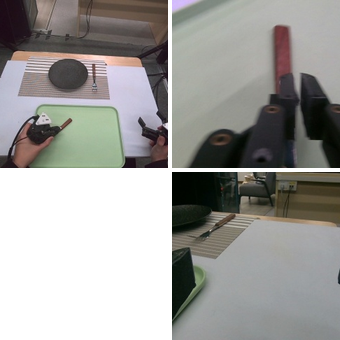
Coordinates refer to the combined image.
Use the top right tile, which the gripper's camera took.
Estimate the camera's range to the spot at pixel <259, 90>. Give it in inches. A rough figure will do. 5 in
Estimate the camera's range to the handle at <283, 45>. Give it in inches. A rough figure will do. 6 in
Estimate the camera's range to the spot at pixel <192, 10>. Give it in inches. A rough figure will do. 6 in
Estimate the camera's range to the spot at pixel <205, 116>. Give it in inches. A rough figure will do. 5 in
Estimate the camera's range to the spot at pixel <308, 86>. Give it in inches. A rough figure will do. 3 in
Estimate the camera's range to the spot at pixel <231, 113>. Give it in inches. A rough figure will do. 5 in
